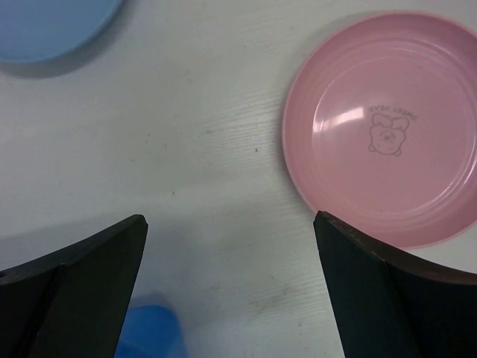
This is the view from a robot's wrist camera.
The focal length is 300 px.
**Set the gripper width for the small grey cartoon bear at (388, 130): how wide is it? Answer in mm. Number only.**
32

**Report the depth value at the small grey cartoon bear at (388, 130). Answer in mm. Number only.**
265

